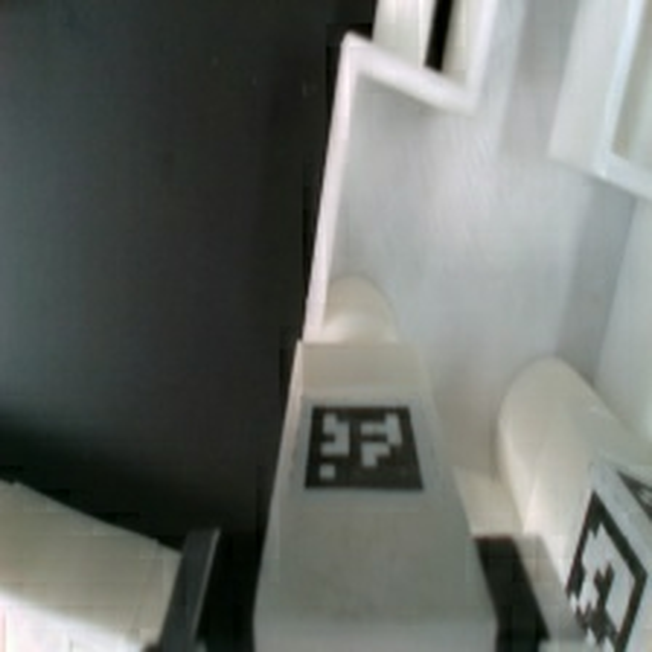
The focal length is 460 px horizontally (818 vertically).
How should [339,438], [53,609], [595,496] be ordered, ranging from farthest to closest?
[53,609]
[595,496]
[339,438]

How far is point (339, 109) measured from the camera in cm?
12.9

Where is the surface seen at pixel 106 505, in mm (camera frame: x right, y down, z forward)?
(-80, 37, 165)

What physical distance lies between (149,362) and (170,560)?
0.132ft

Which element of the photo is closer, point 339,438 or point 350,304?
point 339,438

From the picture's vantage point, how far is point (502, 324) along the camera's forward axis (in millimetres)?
159

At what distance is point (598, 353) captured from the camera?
0.529ft

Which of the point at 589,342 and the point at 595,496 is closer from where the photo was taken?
the point at 595,496

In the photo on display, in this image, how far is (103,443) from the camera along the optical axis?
16.1 cm

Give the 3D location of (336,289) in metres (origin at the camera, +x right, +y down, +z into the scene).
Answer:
(0.002, -0.006, 0.148)

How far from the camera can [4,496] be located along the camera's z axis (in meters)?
0.156

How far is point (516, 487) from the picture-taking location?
150mm

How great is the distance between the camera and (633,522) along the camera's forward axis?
0.103 metres

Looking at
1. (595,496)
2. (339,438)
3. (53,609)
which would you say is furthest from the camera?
(53,609)

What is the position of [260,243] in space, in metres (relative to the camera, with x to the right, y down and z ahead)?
(-0.023, -0.014, 0.152)

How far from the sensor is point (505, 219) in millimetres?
153

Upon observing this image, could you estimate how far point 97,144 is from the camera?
5.74 inches

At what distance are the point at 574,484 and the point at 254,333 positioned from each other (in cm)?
10.0

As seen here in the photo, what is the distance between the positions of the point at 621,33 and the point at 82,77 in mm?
163

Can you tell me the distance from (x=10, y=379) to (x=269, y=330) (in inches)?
3.50

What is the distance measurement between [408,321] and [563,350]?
55mm

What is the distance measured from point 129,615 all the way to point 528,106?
0.155m
